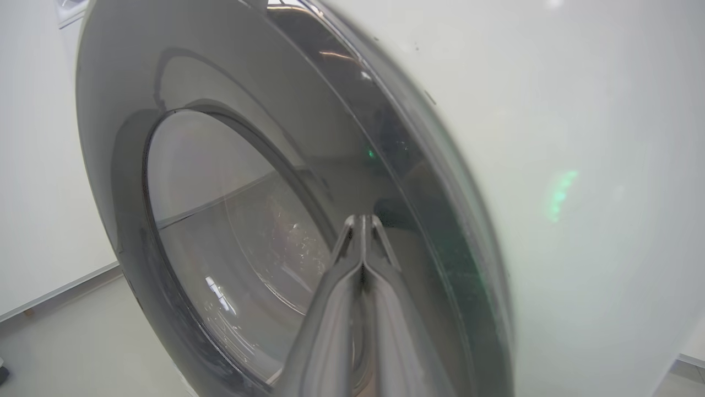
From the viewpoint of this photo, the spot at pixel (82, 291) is 786 mm away.
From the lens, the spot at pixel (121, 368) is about 589 mm away.
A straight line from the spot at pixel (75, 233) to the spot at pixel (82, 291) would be 195 mm long.
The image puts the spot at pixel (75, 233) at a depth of 734 mm.
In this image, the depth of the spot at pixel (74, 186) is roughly 702 mm.
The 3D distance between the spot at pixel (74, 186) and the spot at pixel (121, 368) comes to 491 mm.
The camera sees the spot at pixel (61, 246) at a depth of 709 mm.
